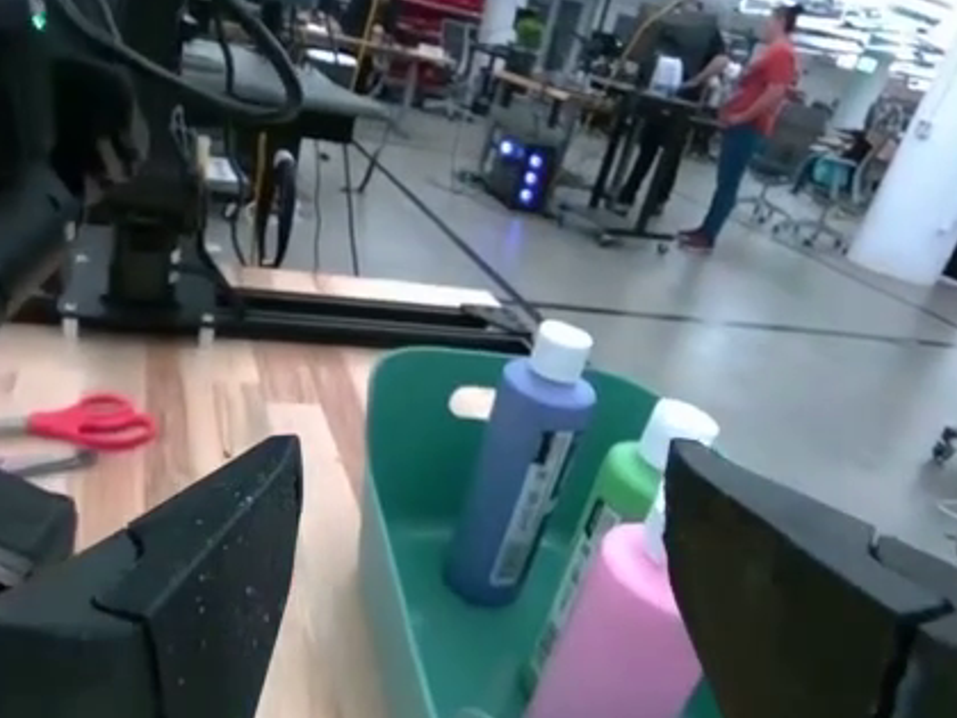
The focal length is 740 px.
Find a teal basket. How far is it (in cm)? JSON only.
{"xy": [454, 648], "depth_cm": 38.8}
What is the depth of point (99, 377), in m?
0.546
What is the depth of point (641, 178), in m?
4.729
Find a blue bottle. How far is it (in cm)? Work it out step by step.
Location: (538, 418)
Opposite edges: (481, 450), (561, 477)
Span in the image = √((561 - 481)² + (477 - 450)²) = 84 px
Real span ≈ 4.3 cm
Distance from the camera = focal length × real span / span in the image = 740 × 4.3 / 84 = 37.9 cm
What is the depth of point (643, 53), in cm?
437.9
